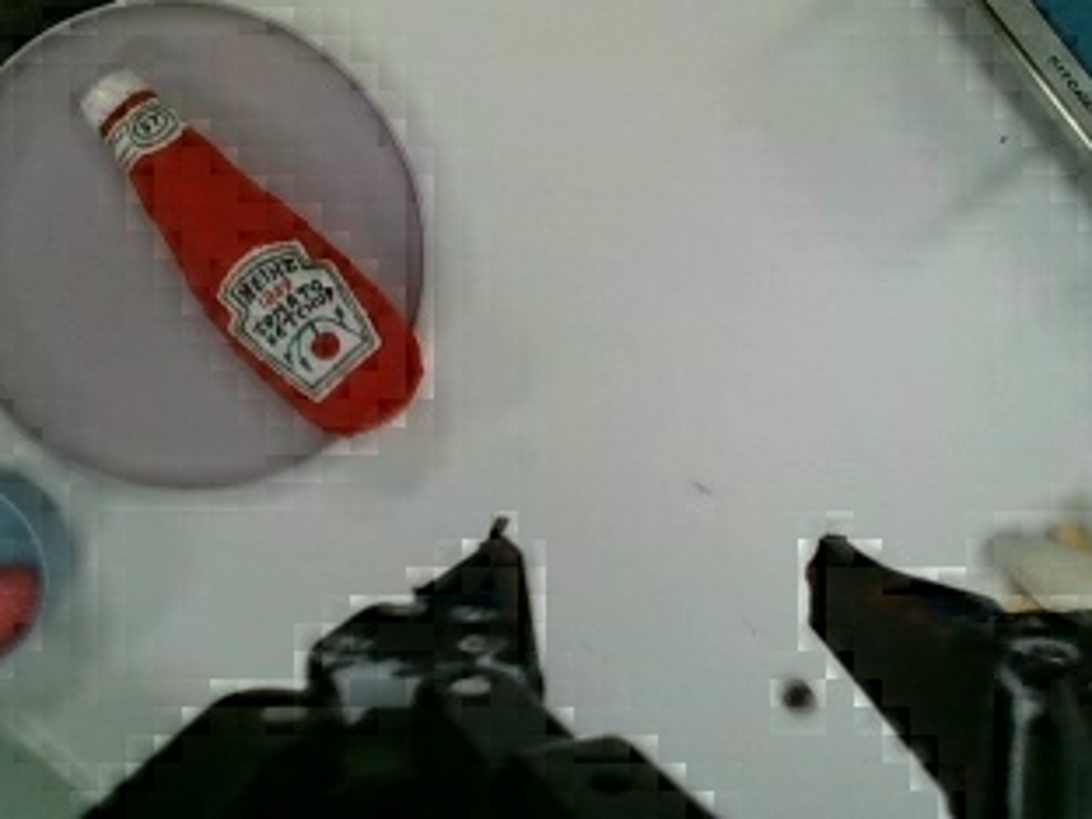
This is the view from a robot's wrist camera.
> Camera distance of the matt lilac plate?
54.1 centimetres
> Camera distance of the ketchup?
49.5 centimetres
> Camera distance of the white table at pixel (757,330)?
56.5 centimetres
